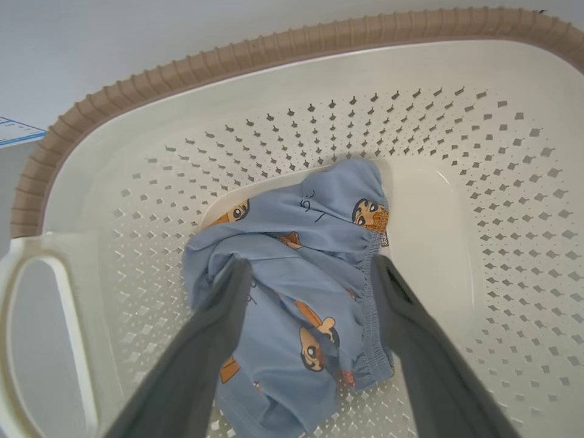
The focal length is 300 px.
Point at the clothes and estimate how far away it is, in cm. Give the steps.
Position in the image: (309, 225)
Endpoints: (270, 191), (334, 412)
Apparent size = sqrt((334 - 270)**2 + (412 - 191)**2) = 230 px
Actual size ~ 16.8 cm
Depth = focal length * actual size / apparent size = 300 * 16.8 / 230 = 21.9 cm
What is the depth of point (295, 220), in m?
0.220
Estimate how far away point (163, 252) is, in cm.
21.1
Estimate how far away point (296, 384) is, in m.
0.199
